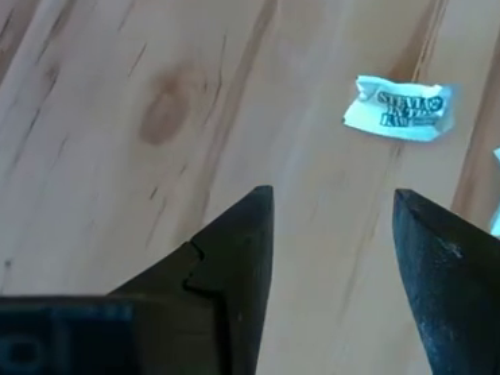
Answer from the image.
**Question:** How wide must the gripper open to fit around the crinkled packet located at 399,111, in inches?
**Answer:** 1 inch

